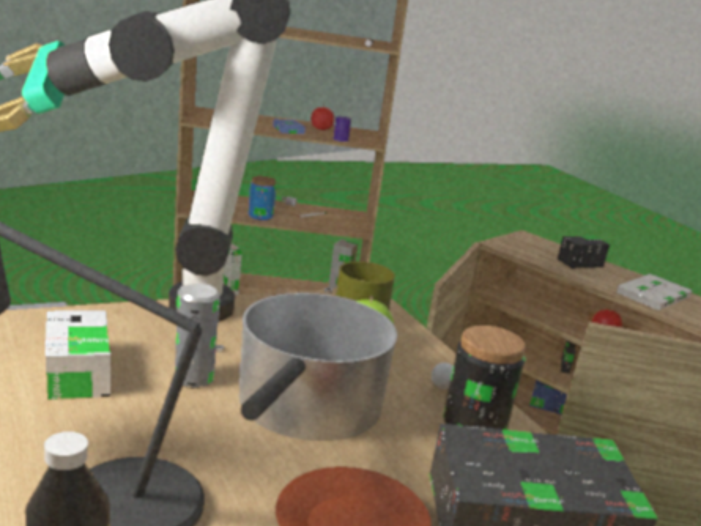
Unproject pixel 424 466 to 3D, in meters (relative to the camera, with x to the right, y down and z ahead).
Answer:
(0.091, 0.251, 0.948)

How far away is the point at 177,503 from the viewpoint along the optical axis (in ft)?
2.632

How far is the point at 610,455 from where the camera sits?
0.888 m

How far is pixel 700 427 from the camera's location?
184.3cm

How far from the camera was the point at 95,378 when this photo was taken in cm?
99.0

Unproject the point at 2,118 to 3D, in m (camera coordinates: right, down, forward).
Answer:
(-0.455, -0.186, 1.065)

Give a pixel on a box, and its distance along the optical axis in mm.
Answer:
(77, 355), 971 mm

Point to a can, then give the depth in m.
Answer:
(207, 314), 1.012 m

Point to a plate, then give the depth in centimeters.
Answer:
(353, 517), 83.6 centimeters

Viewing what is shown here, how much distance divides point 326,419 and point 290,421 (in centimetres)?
4.5

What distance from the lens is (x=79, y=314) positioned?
1.073m

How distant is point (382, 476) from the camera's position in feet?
2.910

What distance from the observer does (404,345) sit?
1.255 meters

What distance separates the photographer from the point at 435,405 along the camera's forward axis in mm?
1091
